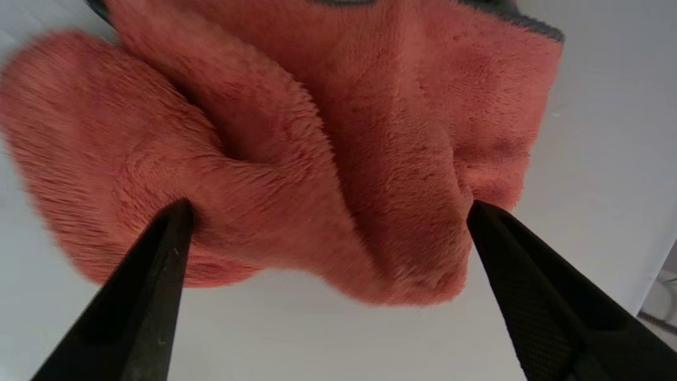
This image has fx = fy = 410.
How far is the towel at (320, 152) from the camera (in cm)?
13.7
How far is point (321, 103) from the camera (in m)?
0.134
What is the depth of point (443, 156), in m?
0.130
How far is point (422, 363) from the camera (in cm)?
21.0
